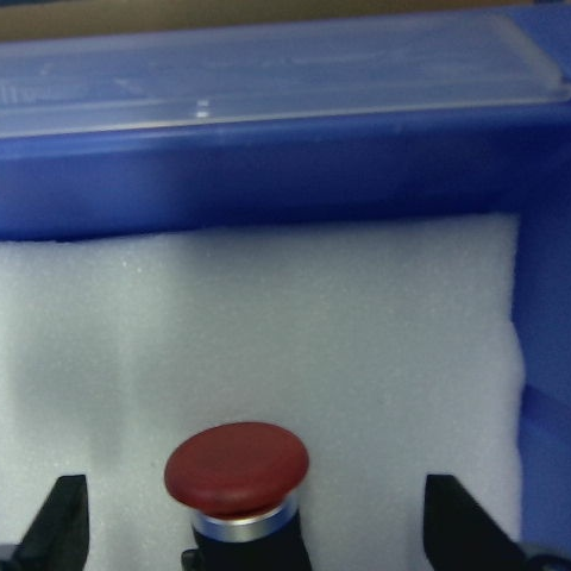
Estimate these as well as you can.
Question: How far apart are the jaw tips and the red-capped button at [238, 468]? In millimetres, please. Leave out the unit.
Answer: 8

